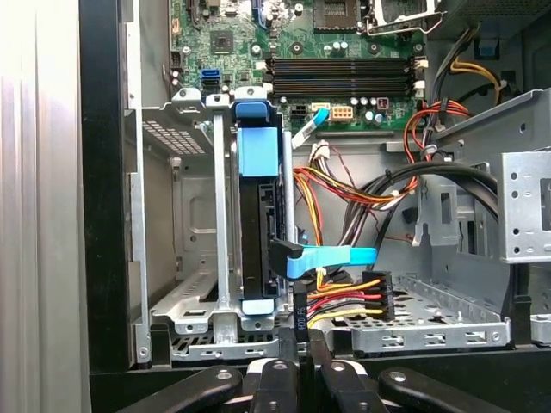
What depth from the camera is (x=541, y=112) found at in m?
0.195

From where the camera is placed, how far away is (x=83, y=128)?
0.163 metres

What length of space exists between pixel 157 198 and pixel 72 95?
0.158 meters

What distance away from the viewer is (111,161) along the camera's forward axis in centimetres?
16.3

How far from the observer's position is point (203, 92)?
0.322 meters

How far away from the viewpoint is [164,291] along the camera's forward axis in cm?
27.9

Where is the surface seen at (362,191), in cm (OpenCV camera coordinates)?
(7.1, -1.5, 27.5)

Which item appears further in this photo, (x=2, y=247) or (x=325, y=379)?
(x=2, y=247)

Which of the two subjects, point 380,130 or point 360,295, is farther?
point 380,130

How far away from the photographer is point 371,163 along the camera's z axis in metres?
0.341

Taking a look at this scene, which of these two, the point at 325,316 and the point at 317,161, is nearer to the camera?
the point at 325,316

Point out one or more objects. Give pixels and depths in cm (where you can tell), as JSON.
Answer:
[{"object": "blue flat cable", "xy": [331, 256]}, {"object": "disk", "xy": [259, 233], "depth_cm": 18.7}]

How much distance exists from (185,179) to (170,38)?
0.135m

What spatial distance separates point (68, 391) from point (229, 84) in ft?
1.118

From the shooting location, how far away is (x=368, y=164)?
34.1 centimetres

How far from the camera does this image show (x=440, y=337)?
174mm

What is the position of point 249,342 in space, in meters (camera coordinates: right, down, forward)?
(-0.013, 0.067, 0.173)

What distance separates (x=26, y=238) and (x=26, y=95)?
14.3 cm
